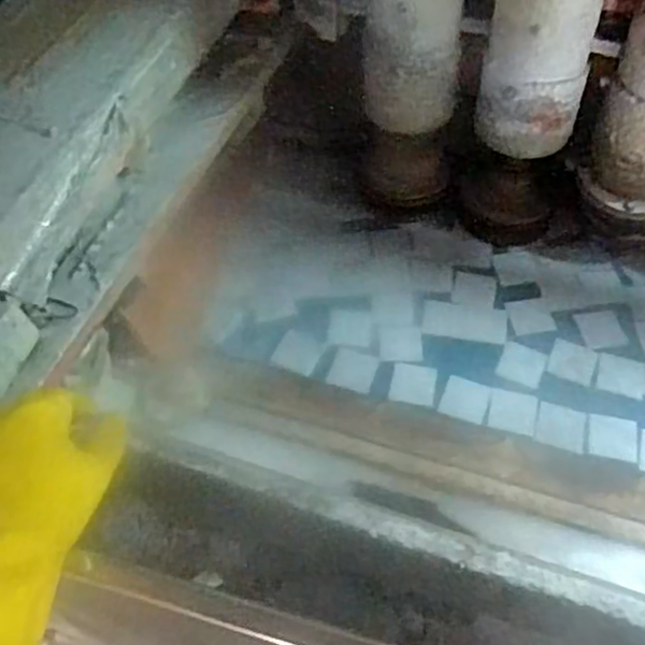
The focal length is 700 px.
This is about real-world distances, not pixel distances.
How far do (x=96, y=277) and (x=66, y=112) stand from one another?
12.9cm

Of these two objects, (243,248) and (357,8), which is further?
(243,248)

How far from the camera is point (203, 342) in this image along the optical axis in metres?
0.771

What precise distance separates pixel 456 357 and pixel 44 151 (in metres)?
0.451

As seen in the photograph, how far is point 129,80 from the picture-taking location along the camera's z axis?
1.811 feet

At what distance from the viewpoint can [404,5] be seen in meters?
0.631

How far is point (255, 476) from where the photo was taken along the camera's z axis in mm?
574

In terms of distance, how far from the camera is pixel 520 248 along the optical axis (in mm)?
818

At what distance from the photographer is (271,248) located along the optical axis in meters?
0.848

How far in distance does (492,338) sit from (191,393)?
32.6cm

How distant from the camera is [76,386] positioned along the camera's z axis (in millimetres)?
692

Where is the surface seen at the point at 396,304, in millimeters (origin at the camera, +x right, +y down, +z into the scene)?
(84, -21, 795)

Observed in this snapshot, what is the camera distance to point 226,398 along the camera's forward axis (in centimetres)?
72.8

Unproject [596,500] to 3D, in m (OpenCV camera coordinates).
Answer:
(0.260, 0.169, 0.660)

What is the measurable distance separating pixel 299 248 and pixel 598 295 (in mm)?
355

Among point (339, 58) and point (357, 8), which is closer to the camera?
point (357, 8)

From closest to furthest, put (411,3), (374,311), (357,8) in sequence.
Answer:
(411,3) < (357,8) < (374,311)

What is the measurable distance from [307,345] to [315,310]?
5.0 centimetres

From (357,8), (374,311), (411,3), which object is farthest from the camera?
(374,311)

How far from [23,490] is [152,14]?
1.299 feet

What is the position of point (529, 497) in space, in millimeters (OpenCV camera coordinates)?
(199, 168, 672)

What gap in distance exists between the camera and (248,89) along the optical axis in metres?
0.696
